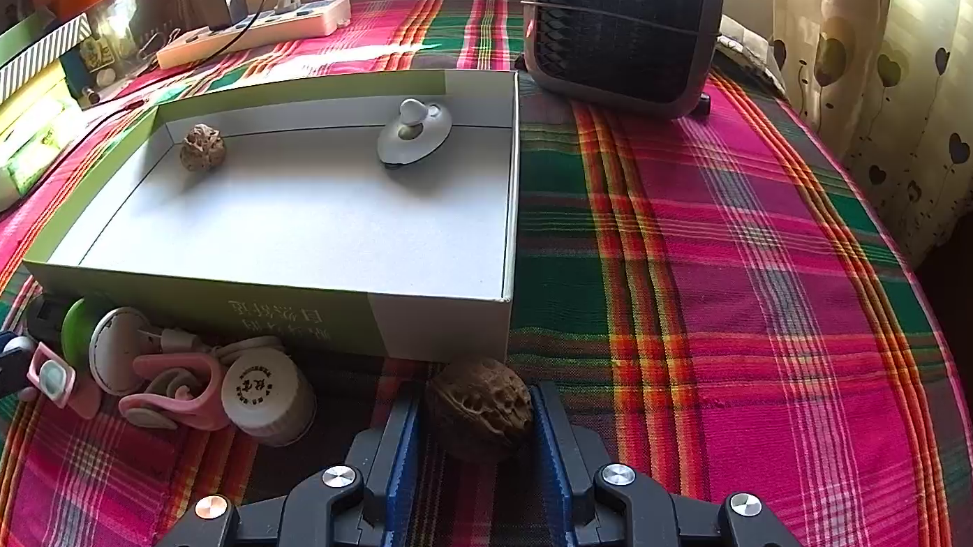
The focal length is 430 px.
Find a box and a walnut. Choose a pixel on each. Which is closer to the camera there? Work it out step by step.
Box: pixel (314, 245), depth: about 17.1 cm
Walnut: pixel (477, 402), depth: about 10.6 cm
Depths: 10.6 < 17.1
Closer to the camera: walnut
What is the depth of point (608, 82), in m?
0.22
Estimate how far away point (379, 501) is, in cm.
7.3
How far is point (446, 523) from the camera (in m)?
0.11
